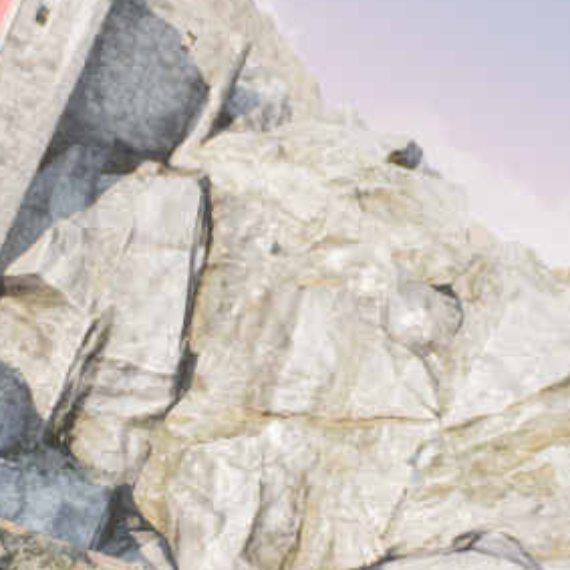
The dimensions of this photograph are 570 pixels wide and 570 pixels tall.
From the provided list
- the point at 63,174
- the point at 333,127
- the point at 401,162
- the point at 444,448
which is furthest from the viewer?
the point at 401,162

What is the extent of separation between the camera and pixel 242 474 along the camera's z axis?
21.6 m

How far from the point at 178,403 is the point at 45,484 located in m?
6.12

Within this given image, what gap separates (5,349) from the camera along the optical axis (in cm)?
2389

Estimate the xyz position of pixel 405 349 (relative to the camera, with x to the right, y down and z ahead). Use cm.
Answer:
(406, 243, 2381)

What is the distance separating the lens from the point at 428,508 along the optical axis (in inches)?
799

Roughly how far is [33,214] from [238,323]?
9.46 m

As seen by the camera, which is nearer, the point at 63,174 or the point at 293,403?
the point at 293,403

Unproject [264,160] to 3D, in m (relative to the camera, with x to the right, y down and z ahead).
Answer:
(-1.13, -5.19, 29.40)

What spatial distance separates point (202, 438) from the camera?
77.2 ft

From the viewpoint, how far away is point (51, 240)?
24980mm

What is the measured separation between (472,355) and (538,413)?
280cm

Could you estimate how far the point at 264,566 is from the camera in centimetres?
2011

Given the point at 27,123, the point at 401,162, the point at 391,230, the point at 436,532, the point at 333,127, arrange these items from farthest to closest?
1. the point at 401,162
2. the point at 333,127
3. the point at 391,230
4. the point at 27,123
5. the point at 436,532

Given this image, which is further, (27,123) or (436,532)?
(27,123)

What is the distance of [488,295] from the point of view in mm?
26308

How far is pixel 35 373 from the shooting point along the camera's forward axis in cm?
2348

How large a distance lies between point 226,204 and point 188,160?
267cm

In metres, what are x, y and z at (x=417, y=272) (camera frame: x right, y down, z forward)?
(5.18, -0.26, 28.37)

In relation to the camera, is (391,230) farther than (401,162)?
No

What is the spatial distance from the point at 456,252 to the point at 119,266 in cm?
1413

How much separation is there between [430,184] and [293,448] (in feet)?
53.3

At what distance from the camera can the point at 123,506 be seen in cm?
2252
